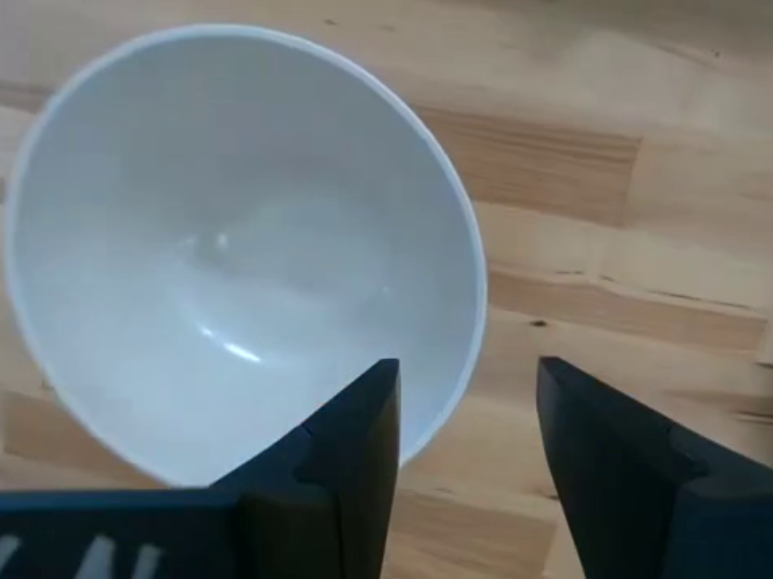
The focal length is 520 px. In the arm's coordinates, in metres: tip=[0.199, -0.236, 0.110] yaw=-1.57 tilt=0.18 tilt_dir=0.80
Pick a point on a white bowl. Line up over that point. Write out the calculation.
White bowl: pixel (245, 250)
Spot straight below the gripper: (486, 268)
Error right in the picture ≈ -0.107 m
Error up in the picture ≈ 0.007 m
Picture right, in the arm's axes = (cos(yaw), sin(yaw)) = (cos(-1.57), sin(-1.57)) = (0.001, -1.000)
Picture up, in the arm's axes = (-sin(yaw), cos(yaw)) = (1.000, 0.001)
Move = error right × picture right + error up × picture up = -0.107 × (0.001, -1.000) + 0.007 × (1.000, 0.001) = (0.007, 0.107) m
New position = tip + move = (0.199, -0.236) + (0.007, 0.107) = (0.206, -0.129) m
Distance to move = √(0.007² + 0.107²) = 0.107 m
Already lined up (within 0.02 m)? 0.107 ≥ 0.02, so no
